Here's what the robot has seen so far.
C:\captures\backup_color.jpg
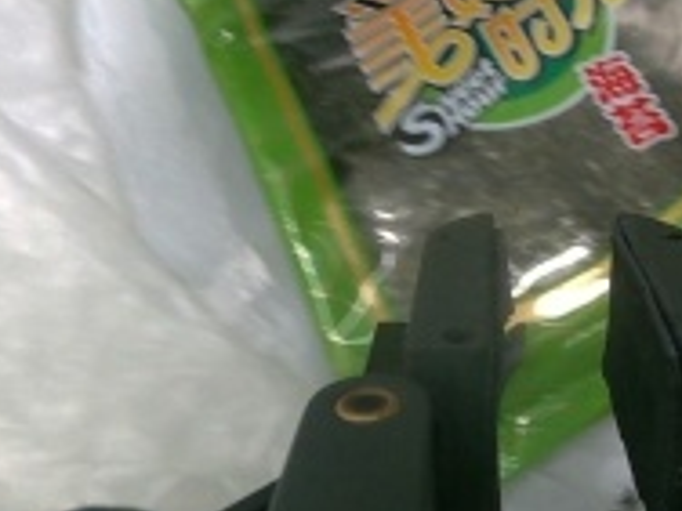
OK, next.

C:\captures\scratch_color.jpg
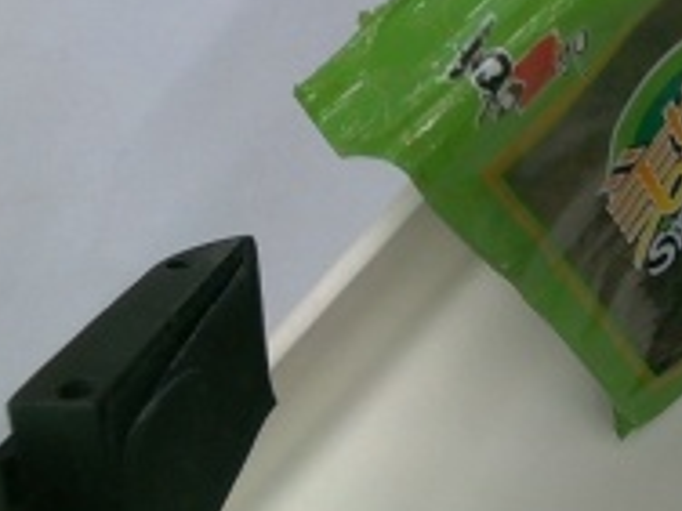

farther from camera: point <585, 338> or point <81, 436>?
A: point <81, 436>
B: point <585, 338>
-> B
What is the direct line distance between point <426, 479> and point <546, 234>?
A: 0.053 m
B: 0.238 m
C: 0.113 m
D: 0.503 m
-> C
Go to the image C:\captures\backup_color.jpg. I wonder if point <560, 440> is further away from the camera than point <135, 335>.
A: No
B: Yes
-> A
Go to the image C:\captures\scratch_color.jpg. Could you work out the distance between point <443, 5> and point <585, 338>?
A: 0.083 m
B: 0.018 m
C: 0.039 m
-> A
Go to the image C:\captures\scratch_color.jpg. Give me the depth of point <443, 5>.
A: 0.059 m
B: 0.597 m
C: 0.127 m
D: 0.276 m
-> C
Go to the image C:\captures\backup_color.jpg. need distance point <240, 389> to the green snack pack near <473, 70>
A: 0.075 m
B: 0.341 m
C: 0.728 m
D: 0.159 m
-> A
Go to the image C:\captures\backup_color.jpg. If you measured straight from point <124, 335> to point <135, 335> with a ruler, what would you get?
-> 0.002 m
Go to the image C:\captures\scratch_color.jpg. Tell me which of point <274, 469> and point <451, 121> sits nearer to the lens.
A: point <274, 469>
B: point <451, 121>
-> B
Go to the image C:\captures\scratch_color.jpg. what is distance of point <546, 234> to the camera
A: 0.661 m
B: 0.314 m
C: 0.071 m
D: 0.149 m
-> D
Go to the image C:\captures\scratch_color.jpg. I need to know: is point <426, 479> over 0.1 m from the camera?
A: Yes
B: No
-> A
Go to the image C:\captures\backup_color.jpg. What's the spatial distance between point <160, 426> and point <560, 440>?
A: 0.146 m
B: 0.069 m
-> B
